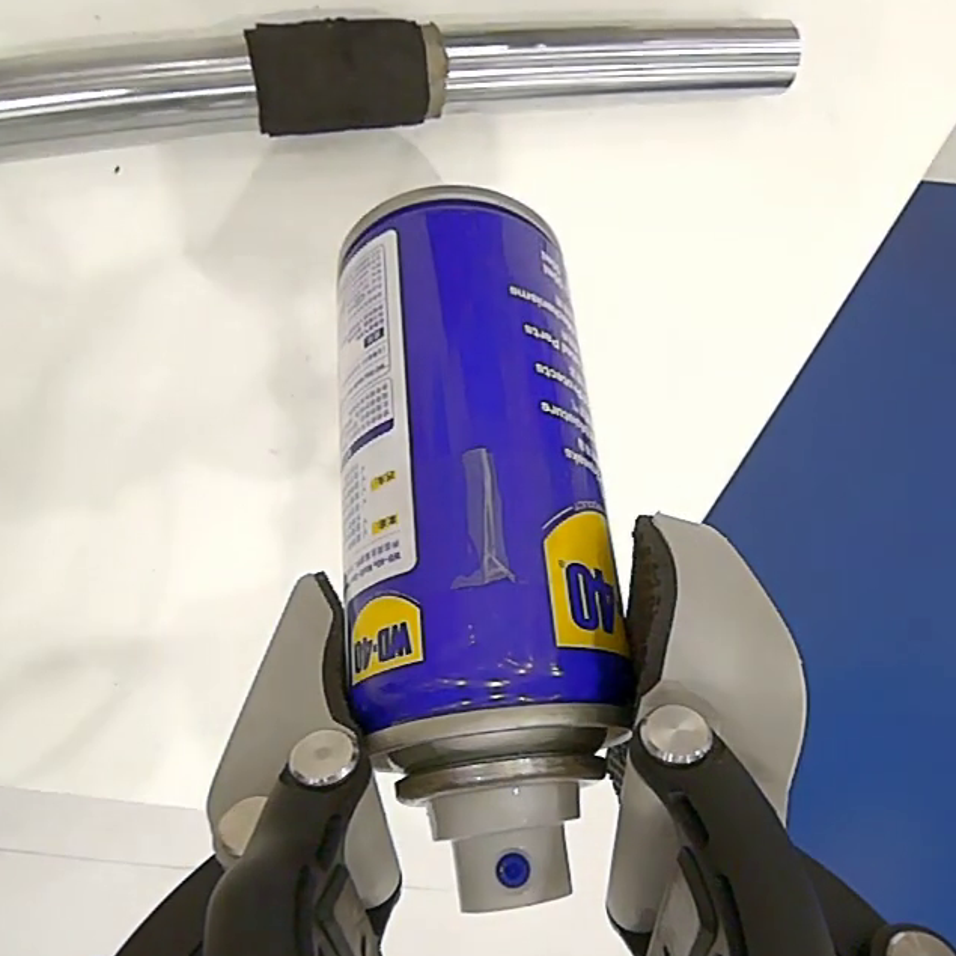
> Estimate the can's real width, not how big it looks in the image.
4.0 centimeters
> what is distance of the can to the camera
11.1 centimeters
> What's the distance from my viewpoint to the chrome tube?
12.5 centimeters
